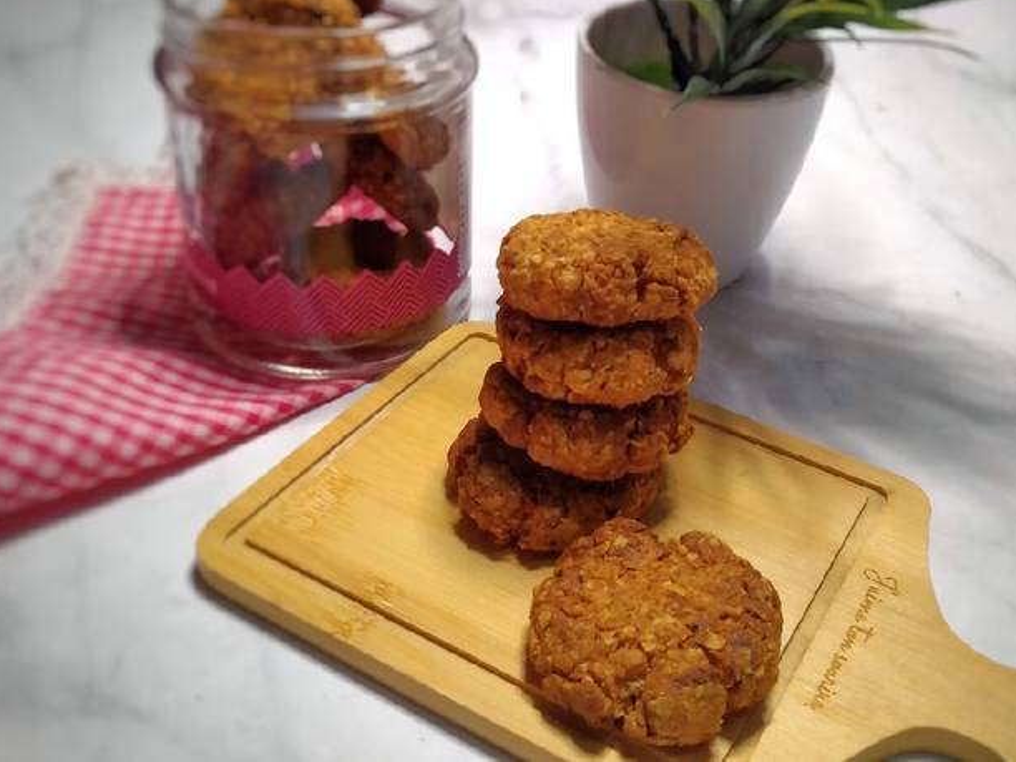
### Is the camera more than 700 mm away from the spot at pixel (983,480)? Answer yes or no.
no

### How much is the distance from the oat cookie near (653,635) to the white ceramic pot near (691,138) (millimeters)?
162 mm

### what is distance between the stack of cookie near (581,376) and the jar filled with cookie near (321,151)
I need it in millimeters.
120 mm

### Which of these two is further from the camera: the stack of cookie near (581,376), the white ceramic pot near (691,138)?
the white ceramic pot

